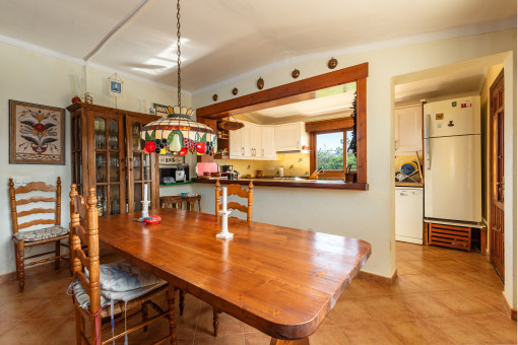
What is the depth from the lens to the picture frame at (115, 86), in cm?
315.6
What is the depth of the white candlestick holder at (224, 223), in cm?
152.0
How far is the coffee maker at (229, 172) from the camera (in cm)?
432.8
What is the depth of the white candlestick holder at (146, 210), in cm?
198.6
